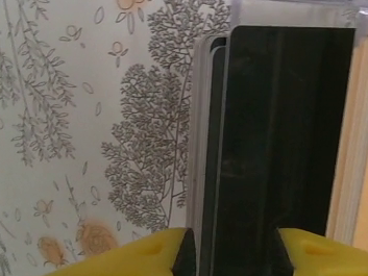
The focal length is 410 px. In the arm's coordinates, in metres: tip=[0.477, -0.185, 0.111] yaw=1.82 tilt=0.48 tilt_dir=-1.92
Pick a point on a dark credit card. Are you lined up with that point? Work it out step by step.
Dark credit card: at (290, 150)
Going straight down, the gripper lands at: (263, 206)
Error right in the picture ≈ 0.006 m
Error up in the picture ≈ 0.015 m
Picture right, in the arm's axes = (cos(yaw), sin(yaw)) = (cos(1.82), sin(1.82)) = (-0.247, 0.969)
Picture up, in the arm's axes = (-sin(yaw), cos(yaw)) = (-0.969, -0.247)
Move = error right × picture right + error up × picture up = 0.006 × (-0.247, 0.969) + 0.015 × (-0.969, -0.247) = (-0.016, 0.002) m
Goal = tip + move = (0.477, -0.185) + (-0.016, 0.002) = (0.461, -0.183) m
Distance to move = √((-0.016)² + 0.002²) = 0.016 m
Lined up (within 0.02 m)? 0.016 < 0.02, so yes
